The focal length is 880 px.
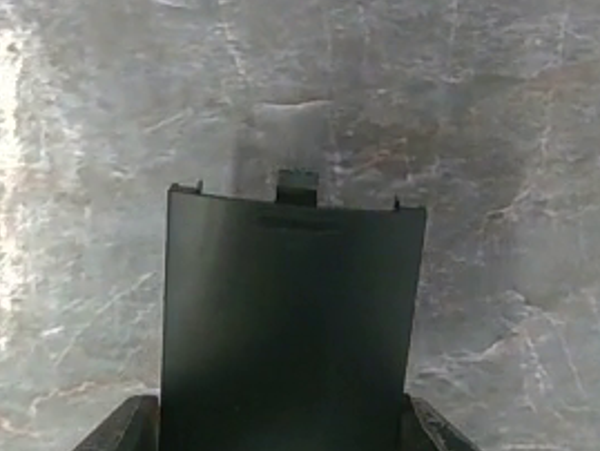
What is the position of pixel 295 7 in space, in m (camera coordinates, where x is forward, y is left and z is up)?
(0.144, 0.001, 0.035)

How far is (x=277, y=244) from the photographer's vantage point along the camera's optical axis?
4.95 inches

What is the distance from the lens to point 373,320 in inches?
5.09

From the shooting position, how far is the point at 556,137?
0.148 m

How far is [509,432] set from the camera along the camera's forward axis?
16.4cm

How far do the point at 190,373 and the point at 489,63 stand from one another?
6.9 cm

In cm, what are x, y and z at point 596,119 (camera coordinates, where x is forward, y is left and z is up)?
(14.7, -4.9, 1.7)

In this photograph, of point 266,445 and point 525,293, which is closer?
point 266,445

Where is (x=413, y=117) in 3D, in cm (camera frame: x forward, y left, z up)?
(14.8, -1.9, 1.8)

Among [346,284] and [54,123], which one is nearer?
[346,284]

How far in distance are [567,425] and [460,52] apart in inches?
2.85

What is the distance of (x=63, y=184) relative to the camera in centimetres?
15.3

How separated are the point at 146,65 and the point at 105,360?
55 millimetres

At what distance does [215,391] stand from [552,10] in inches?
3.17

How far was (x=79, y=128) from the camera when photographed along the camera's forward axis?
0.150 meters

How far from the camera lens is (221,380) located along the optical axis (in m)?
0.132

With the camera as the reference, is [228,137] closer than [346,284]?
No

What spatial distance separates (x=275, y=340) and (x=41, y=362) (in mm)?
57

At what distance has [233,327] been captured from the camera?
0.129 m

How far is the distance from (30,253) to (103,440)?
0.160ft

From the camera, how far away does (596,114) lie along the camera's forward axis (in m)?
0.147
